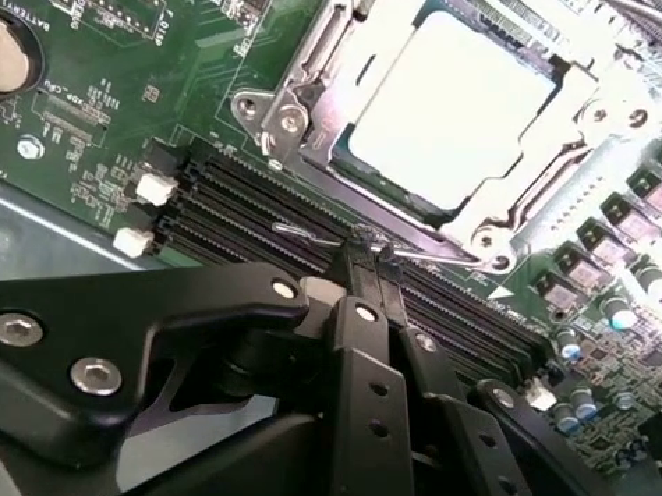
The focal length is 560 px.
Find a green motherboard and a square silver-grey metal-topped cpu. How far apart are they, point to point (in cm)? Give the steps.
Green motherboard: at (113, 106), depth: about 16.0 cm
Square silver-grey metal-topped cpu: at (455, 101), depth: about 14.6 cm
Offset across the image: about 9.6 cm
Depth offset = 16.0 - 14.6 = 1.4 cm
Distance = sqrt(offset across the image^2 + depth offset^2) = sqrt(9.6^2 + 1.4^2) = 9.7 cm
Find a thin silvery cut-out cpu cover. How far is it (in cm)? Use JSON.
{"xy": [519, 176], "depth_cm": 15.9}
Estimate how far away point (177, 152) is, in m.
0.153
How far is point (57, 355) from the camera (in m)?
0.072
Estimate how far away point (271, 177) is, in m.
0.170
